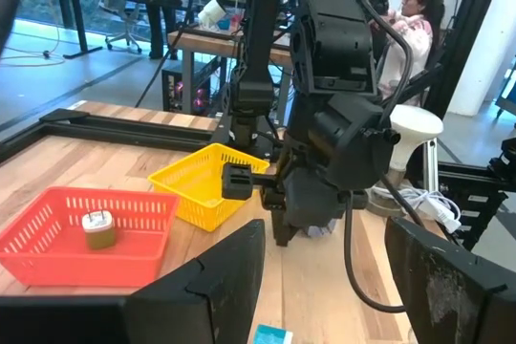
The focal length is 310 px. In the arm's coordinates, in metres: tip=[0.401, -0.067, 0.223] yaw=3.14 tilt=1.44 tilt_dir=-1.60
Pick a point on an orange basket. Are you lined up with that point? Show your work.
Orange basket: pixel (49, 240)
Spot straight below the gripper: below the picture
Offset right in the picture ≈ -0.274 m
Offset up in the picture ≈ 0.194 m
Picture right, in the arm's axes = (cos(yaw), sin(yaw)) = (cos(3.14), sin(3.14)) = (-1.000, 0.002)
Picture up, in the arm's axes = (-sin(yaw), cos(yaw)) = (-0.002, -1.000)
Move = offset right × picture right + offset up × picture up = -0.274 × (-1.000, 0.002) + 0.194 × (-0.002, -1.000) = (0.274, -0.195) m
Target = tip + move = (0.401, -0.067) + (0.274, -0.195) = (0.675, -0.262) m
Length of the move = √(0.274² + (-0.195)²) = 0.336 m
Lined up (within 0.02 m)? 0.336 ≥ 0.02, so no
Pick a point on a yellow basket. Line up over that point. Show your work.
Yellow basket: pixel (189, 178)
Spot straight below the gripper: below the picture
Offset right in the picture ≈ -0.159 m
Offset up in the picture ≈ 0.345 m
Picture right, in the arm's axes = (cos(yaw), sin(yaw)) = (cos(3.14), sin(3.14)) = (-1.000, 0.002)
Picture up, in the arm's axes = (-sin(yaw), cos(yaw)) = (-0.002, -1.000)
Move = offset right × picture right + offset up × picture up = -0.159 × (-1.000, 0.002) + 0.345 × (-0.002, -1.000) = (0.158, -0.345) m
Target = tip + move = (0.401, -0.067) + (0.158, -0.345) = (0.559, -0.412) m
Length of the move = √(0.158² + (-0.345)²) = 0.379 m
Lined up to begin with (within 0.02 m)? 0.379 ≥ 0.02, so no
